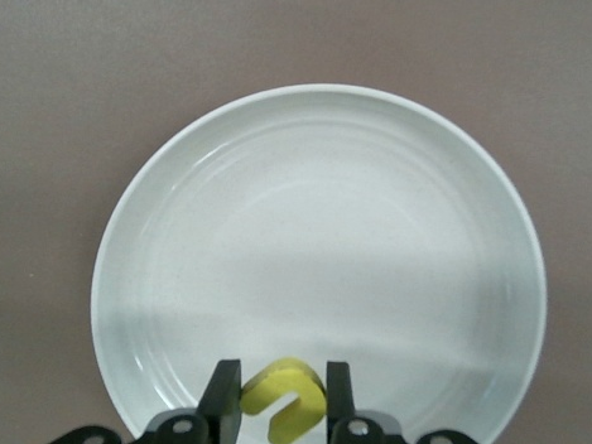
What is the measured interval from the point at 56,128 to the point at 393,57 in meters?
0.16

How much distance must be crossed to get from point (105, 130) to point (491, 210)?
0.18 meters

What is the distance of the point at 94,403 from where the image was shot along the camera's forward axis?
245 mm

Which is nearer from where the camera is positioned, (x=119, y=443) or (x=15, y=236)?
(x=119, y=443)

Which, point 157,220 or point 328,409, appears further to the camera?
point 157,220

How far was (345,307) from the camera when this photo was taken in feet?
0.76

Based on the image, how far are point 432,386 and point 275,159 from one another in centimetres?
13.2

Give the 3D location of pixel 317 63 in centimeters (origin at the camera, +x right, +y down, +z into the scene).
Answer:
(1.0, -7.2, 22.1)

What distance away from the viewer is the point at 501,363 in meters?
0.22

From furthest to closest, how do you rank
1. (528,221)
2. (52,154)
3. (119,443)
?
1. (52,154)
2. (528,221)
3. (119,443)

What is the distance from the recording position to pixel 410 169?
0.22 metres

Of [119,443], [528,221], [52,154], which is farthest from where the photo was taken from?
[52,154]

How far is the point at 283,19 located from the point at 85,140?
0.347 feet

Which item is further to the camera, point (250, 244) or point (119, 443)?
point (250, 244)

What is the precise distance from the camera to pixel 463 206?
0.22 metres

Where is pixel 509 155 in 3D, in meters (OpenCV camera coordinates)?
(0.102, -0.032, 0.228)

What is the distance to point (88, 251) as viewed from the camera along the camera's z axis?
234mm

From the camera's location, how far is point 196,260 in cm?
22.8

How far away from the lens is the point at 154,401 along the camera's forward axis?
0.753 ft

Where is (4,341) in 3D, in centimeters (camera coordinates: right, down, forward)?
(-14.0, 5.7, 24.0)

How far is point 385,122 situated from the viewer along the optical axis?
0.21 metres

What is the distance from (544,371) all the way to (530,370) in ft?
0.12

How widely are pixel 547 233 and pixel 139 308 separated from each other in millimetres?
197
